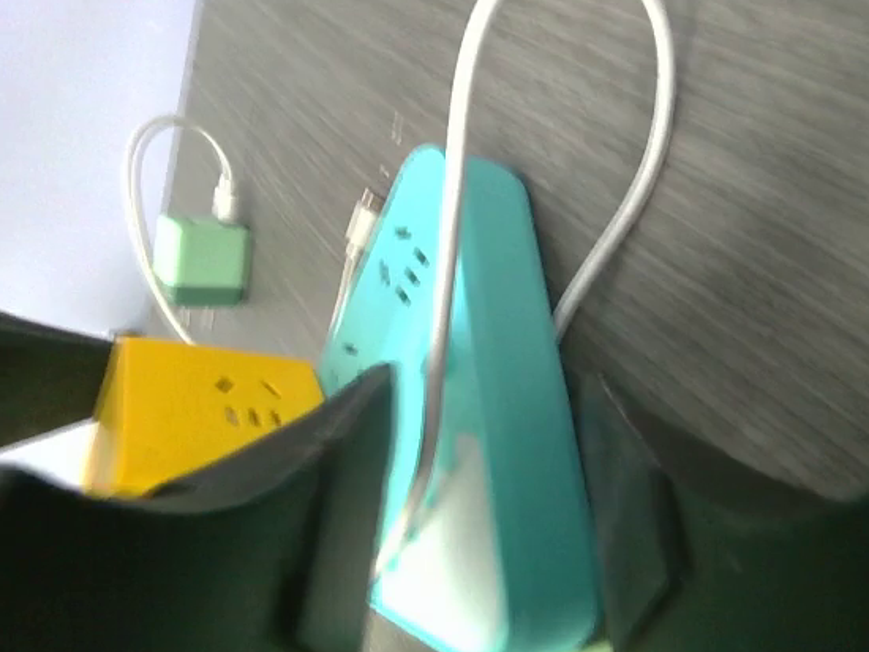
Question: How far are the fingers' ends from the power strip at 490,583, in centimeters? Leave out the unit.
Answer: 4.5

